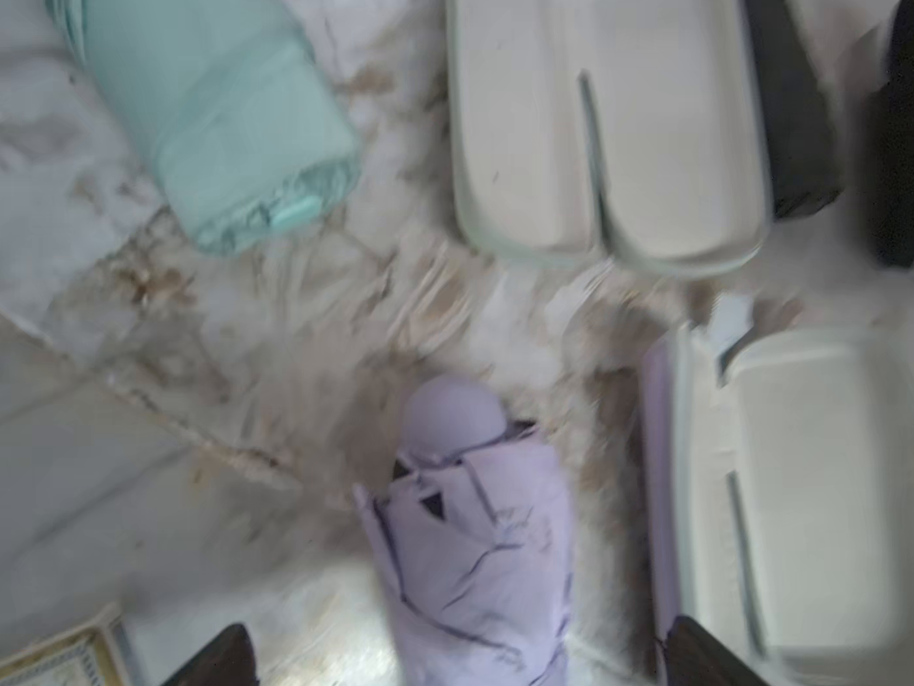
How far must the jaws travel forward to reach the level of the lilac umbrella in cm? 5.9 cm
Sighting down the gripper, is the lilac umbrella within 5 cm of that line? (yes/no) yes
